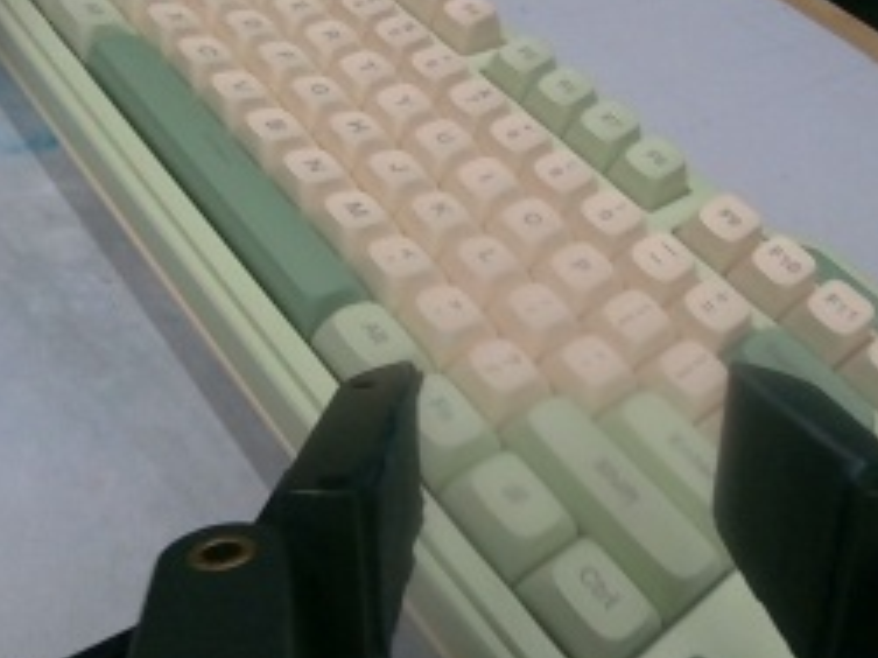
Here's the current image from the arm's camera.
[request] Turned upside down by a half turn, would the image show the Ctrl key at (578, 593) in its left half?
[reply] yes
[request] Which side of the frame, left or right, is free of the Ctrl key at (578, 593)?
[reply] left
